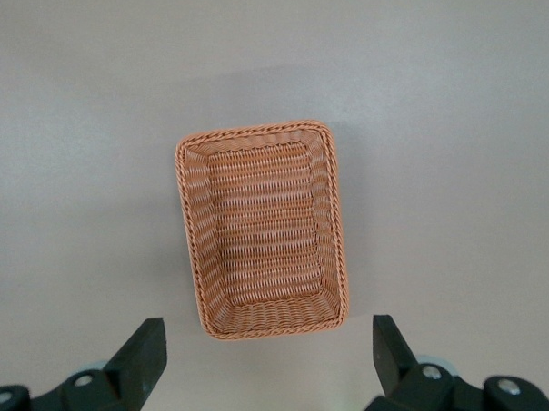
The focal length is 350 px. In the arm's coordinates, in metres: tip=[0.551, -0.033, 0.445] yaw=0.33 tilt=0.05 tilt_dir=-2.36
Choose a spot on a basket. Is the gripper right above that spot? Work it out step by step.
Basket: at (264, 230)
Going straight down, the gripper lands at: (294, 194)
Error right in the picture ≈ -0.053 m
Error up in the picture ≈ -0.062 m
Picture right, in the arm's axes = (cos(yaw), sin(yaw)) = (cos(0.33), sin(0.33)) = (0.946, 0.324)
Picture up, in the arm's axes = (-sin(yaw), cos(yaw)) = (-0.324, 0.946)
Move = error right × picture right + error up × picture up = -0.053 × (0.946, 0.324) + (-0.062) × (-0.324, 0.946) = (-0.030, -0.076) m
Goal = tip + move = (0.551, -0.033) + (-0.030, -0.076) = (0.521, -0.109) m
Length of the move = √((-0.030)² + (-0.076)²) = 0.082 m
Lined up (within 0.02 m)? 0.082 ≥ 0.02, so no
